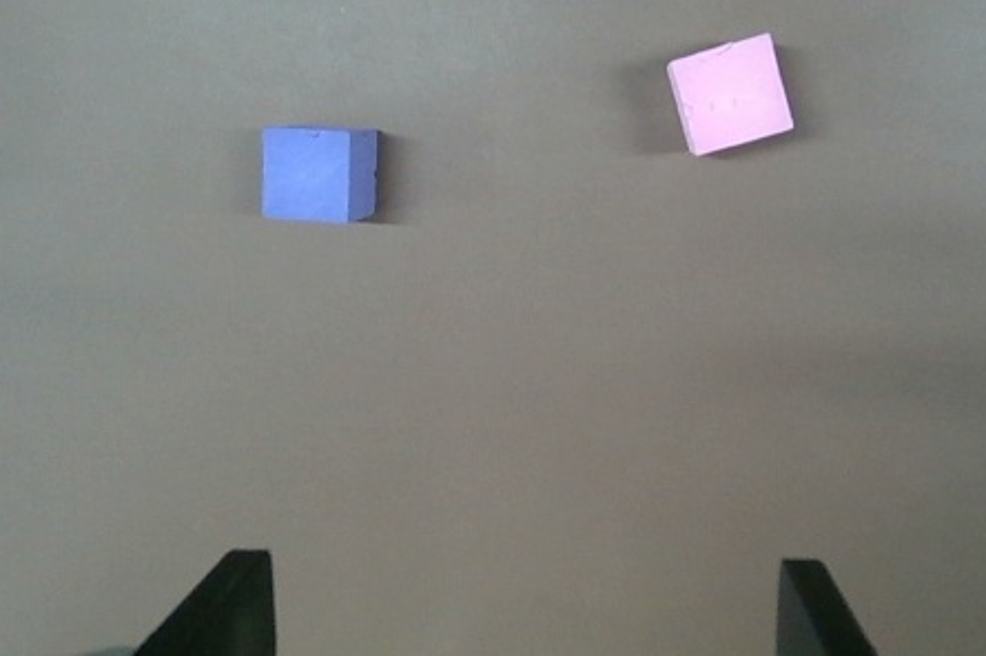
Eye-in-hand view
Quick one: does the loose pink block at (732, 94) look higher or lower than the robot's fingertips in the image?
higher
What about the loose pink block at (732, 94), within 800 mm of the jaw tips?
yes
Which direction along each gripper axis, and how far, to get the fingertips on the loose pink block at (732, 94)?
right 102 mm, up 143 mm, forward 373 mm
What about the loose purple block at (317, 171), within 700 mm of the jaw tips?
yes
